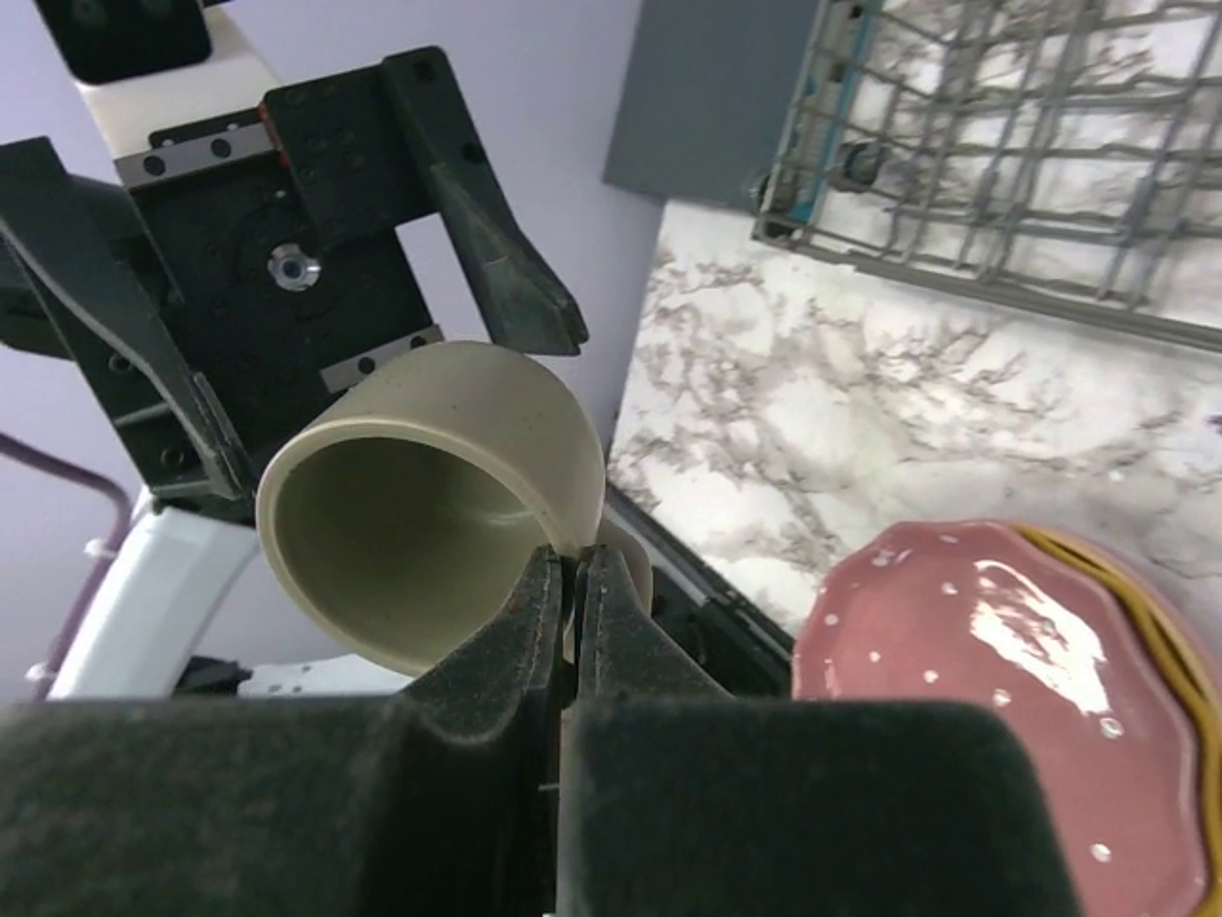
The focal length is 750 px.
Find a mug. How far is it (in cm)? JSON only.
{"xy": [430, 499], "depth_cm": 18.1}
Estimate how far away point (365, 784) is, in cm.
3.4
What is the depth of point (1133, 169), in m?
0.333
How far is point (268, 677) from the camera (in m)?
0.491
